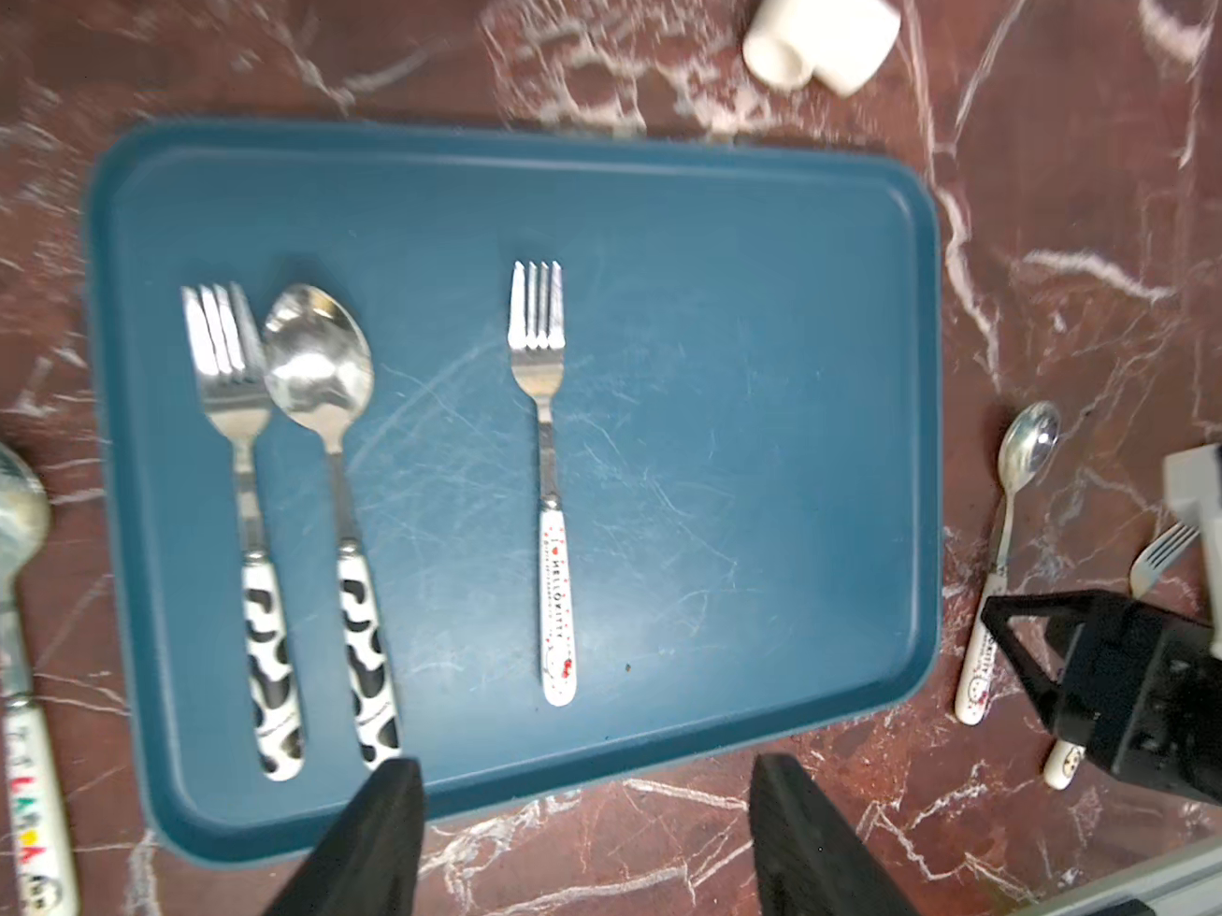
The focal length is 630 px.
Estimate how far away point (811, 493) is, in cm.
32.4
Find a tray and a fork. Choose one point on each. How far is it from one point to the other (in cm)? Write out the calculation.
Tray: at (751, 394), depth ≈ 31.1 cm
Fork: at (222, 328), depth ≈ 23.6 cm
Gap across the image ≈ 22.0 cm
Depth gap = 31.1 − 23.6 = 7.5 cm
Total distance = √(gap across the image² + depth gap²) = √(22.0² + 7.5²) = 23.2 cm
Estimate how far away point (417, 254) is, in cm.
26.2
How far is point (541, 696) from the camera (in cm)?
28.8
